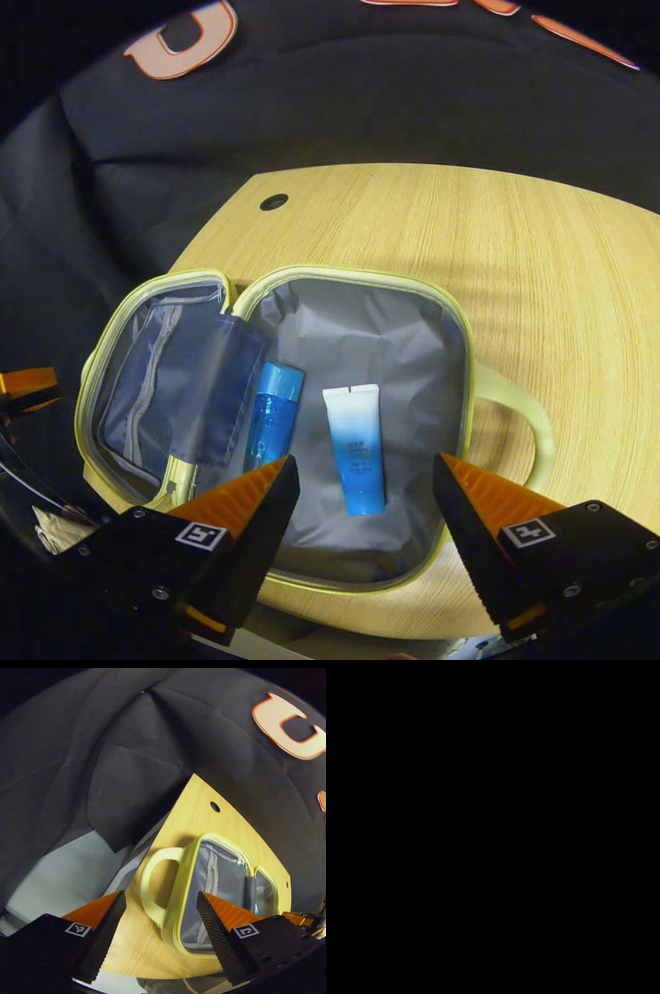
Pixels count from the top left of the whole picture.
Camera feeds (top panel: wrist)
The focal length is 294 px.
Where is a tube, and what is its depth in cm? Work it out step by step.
Pixel: (354, 446)
Edge pixels: (333, 454), (382, 447)
Apparent span = sqrt((382 - 333)^2 + (454 - 447)^2) = 49 px
True span ≈ 3.8 cm
Distance from the camera = focal length * true span / apparent span = 294 * 3.8 / 49 = 22.8 cm
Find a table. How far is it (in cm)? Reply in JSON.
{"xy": [596, 302], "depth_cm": 26.5}
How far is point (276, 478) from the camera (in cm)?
12.1
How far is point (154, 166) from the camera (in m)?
0.44
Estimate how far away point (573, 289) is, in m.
0.28
